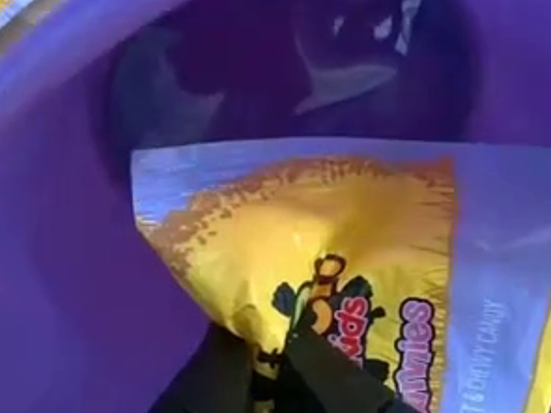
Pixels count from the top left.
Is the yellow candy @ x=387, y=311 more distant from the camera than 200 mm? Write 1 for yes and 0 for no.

0

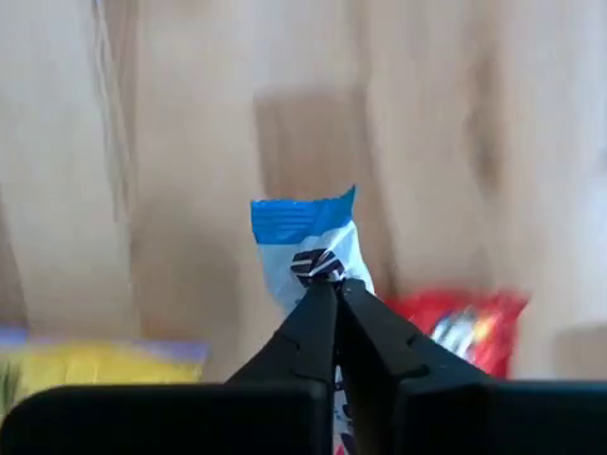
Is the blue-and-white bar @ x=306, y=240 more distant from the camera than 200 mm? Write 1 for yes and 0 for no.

0

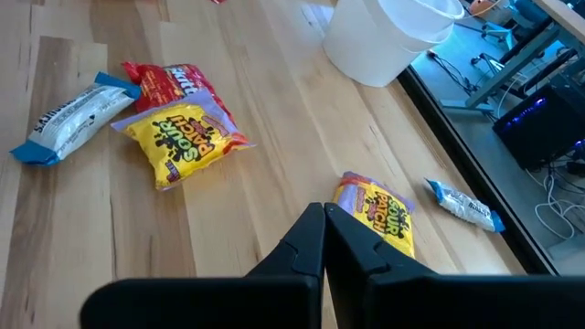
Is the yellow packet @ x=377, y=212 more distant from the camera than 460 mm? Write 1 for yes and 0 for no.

0

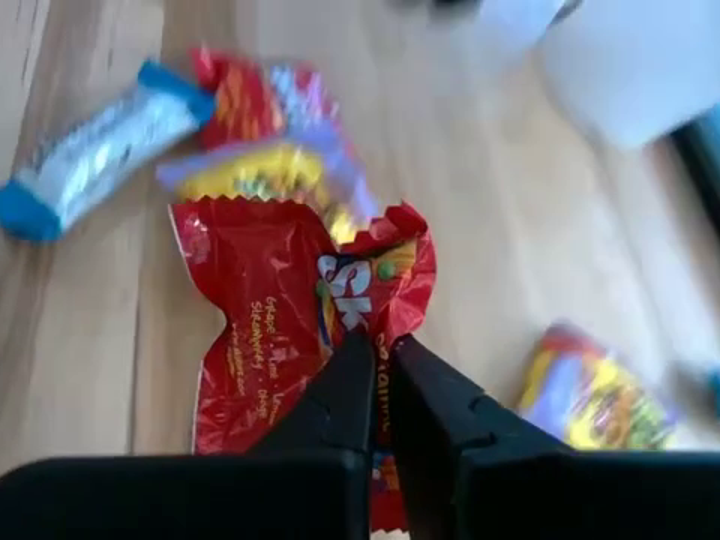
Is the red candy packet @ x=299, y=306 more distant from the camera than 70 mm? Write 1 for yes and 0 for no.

1

